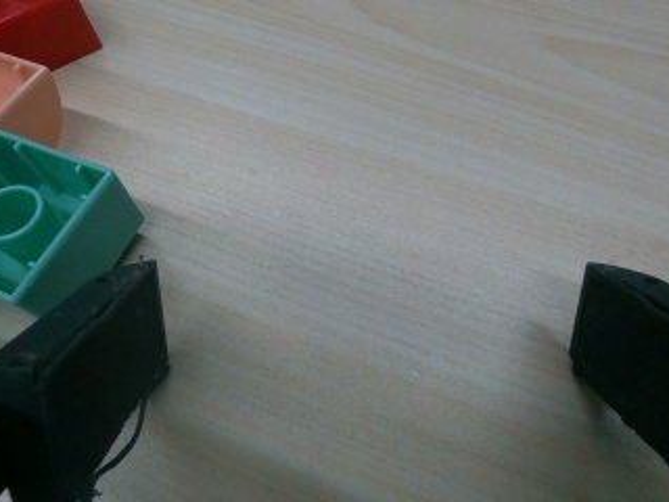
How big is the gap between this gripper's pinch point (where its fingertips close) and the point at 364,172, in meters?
0.03

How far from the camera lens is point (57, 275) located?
0.286 ft

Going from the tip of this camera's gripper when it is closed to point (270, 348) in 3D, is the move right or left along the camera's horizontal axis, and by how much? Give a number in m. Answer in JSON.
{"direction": "left", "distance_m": 0.021}

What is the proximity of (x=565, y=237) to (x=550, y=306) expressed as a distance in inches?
0.78

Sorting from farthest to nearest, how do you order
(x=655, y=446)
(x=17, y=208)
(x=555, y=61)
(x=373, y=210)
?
(x=555, y=61) → (x=373, y=210) → (x=17, y=208) → (x=655, y=446)

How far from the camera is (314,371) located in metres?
0.10

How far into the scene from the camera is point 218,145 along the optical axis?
127 millimetres

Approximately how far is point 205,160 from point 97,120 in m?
0.04

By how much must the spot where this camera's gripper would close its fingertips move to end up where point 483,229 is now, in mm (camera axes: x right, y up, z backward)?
(31, 12, -2)

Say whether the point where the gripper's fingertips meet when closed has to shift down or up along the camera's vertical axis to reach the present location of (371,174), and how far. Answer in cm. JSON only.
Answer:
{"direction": "up", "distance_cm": 2.7}

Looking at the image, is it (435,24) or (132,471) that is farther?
(435,24)

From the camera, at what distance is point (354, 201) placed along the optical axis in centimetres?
11.8

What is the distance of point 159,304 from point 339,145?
2.69 inches

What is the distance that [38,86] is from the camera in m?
0.10

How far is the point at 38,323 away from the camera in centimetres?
6.1

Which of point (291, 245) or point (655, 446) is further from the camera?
point (291, 245)

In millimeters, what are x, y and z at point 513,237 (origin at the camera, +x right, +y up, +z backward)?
(45, 3, -114)

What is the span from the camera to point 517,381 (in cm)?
9.7

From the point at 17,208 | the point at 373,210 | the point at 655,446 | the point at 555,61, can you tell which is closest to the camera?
the point at 655,446

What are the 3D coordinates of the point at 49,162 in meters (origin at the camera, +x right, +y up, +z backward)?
(-0.062, 0.019, -0.096)

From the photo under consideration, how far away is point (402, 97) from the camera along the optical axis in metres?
0.14

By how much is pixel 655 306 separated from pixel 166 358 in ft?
0.29

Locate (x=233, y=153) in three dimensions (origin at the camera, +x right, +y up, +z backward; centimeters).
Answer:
(-2.8, 2.7, -12.5)

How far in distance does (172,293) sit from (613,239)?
109 millimetres

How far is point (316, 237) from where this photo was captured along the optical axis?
0.372 feet

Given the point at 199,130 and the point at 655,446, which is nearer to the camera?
the point at 655,446

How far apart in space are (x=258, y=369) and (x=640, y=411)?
0.07 m
